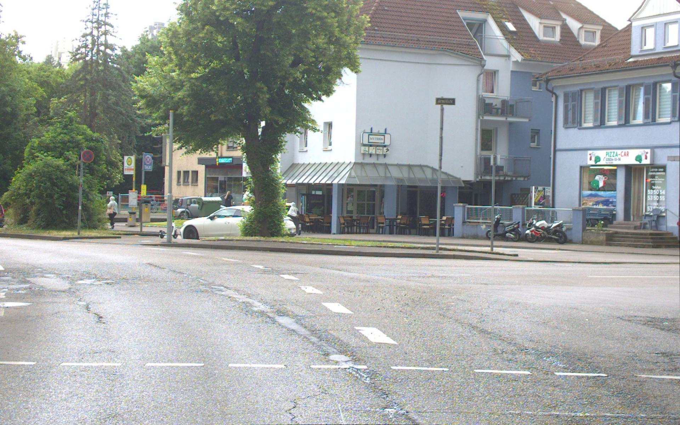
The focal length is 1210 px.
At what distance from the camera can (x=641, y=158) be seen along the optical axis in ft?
164

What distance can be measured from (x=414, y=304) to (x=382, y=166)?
1566 inches

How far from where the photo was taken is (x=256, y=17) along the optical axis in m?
37.1

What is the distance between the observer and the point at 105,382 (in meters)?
9.48

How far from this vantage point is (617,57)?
173 ft

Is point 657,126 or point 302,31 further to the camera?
point 657,126

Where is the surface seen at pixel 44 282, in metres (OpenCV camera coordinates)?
(-4.77, 1.20, 19.70)

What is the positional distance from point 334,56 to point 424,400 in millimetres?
25640

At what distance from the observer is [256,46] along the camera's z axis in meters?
37.7

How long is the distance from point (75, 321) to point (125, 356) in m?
3.19

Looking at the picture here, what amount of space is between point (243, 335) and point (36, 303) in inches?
180

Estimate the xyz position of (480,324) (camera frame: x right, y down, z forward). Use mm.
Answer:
(1744, 1407, 14796)

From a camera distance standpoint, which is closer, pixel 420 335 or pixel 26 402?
pixel 26 402

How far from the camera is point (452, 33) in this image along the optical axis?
59284 millimetres

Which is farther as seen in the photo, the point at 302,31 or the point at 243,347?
the point at 302,31

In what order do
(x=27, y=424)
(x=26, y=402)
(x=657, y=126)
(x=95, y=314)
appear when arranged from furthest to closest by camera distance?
(x=657, y=126) > (x=95, y=314) > (x=26, y=402) > (x=27, y=424)

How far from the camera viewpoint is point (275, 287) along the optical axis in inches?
765

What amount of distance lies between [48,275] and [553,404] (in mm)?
14013

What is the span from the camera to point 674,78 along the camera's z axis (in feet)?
159

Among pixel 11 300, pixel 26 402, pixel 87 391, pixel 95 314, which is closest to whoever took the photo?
pixel 26 402

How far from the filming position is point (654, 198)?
4958 centimetres

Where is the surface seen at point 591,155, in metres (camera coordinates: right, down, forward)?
(11.09, -2.30, 53.09)

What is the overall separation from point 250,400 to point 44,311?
7.02 m
